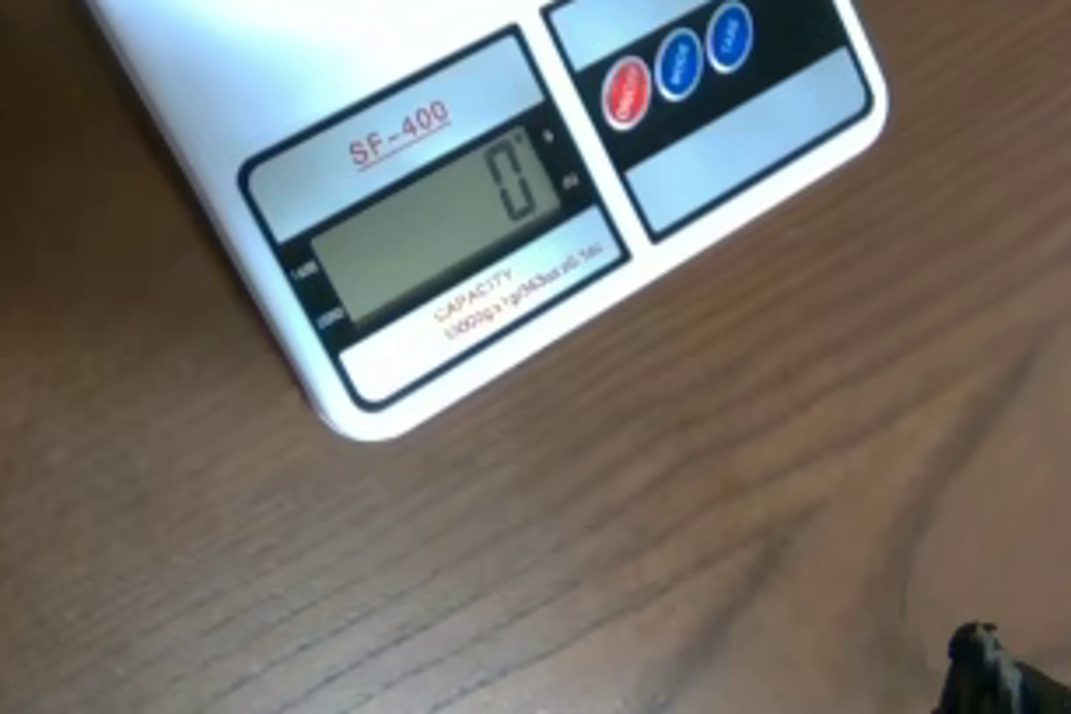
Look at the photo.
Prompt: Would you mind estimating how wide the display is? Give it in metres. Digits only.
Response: 0.018

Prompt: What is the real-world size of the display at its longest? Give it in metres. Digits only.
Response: 0.050

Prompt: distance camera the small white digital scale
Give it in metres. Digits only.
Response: 0.231

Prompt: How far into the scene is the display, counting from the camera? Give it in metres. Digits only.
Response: 0.230

